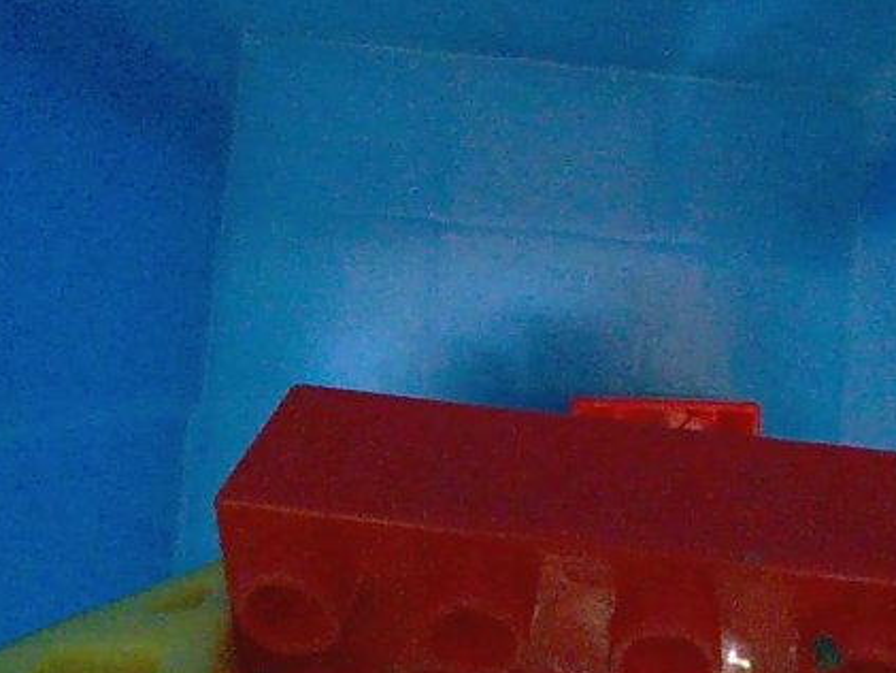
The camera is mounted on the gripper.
(1) Can you tell me the distance from the gripper's fingers to the red lego at pixel (592, 597)? (Unit: inches) A rough figure will do. Digits only.
Solution: 1
